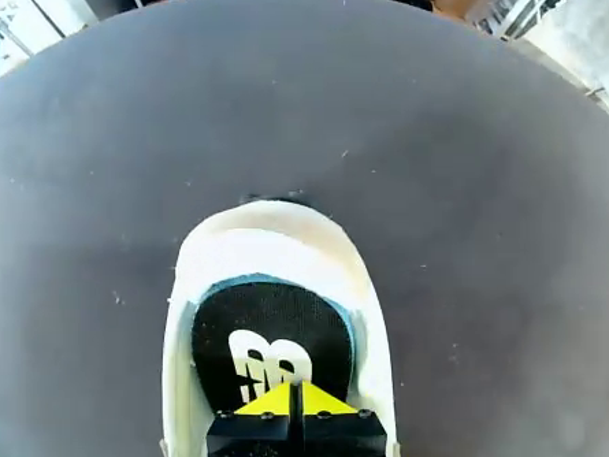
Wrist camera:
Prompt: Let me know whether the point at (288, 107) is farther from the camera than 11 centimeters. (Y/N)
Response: Y

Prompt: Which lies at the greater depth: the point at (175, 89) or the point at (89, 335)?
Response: The point at (175, 89) is deeper.

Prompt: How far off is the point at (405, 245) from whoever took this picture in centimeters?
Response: Roughly 19 centimeters from the viewpoint.

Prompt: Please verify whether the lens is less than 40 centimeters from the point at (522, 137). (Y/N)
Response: Y

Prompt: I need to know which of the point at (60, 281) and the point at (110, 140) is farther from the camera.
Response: That would be the point at (110, 140).

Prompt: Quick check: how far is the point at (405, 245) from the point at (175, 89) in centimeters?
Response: It comes to 22 centimeters.

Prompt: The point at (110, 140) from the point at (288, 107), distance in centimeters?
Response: That's roughly 15 centimeters.

